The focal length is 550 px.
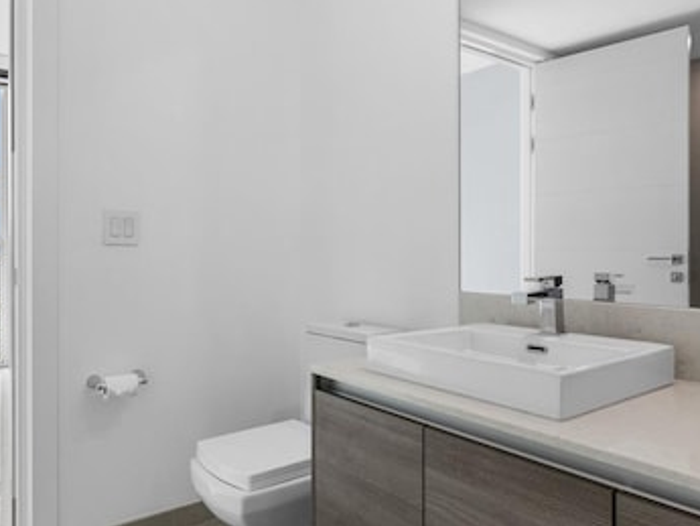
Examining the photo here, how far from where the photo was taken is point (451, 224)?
6.25ft

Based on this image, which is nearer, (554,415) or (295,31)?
(554,415)

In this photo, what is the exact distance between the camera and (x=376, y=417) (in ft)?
4.22

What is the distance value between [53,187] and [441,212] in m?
1.34

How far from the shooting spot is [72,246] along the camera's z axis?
1.88m

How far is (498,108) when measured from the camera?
180 cm

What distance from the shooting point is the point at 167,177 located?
211 centimetres

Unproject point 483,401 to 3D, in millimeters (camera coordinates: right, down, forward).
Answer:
(262, 275, 1151)

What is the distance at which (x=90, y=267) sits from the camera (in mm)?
1925

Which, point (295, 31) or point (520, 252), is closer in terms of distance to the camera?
point (520, 252)

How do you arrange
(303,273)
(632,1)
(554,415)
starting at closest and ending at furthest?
(554,415), (632,1), (303,273)

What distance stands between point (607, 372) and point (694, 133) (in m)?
0.68

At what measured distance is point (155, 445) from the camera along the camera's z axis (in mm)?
2102

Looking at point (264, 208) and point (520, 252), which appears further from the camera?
point (264, 208)

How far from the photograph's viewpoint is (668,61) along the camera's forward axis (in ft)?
4.84

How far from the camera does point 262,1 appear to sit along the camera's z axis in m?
2.37

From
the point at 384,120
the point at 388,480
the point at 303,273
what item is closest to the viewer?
the point at 388,480

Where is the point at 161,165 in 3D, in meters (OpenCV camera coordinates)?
(-0.74, -0.38, 2.09)

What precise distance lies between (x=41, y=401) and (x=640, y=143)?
199 centimetres

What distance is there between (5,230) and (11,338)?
258cm

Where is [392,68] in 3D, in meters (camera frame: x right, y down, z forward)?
(0.15, -0.73, 2.07)

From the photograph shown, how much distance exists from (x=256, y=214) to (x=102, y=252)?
2.20 ft

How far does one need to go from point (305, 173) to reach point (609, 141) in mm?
1274
